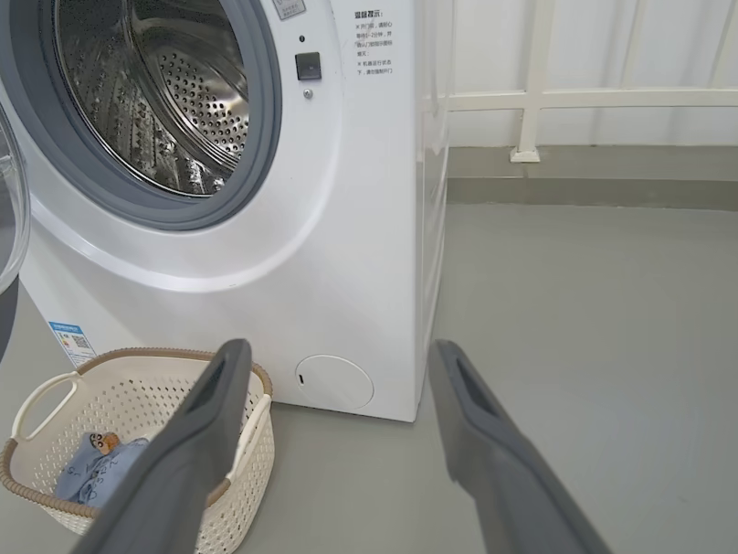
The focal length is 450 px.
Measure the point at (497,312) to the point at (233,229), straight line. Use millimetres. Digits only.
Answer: 495
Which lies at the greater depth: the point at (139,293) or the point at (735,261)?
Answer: point at (735,261)
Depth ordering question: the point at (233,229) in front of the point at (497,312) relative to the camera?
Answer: yes
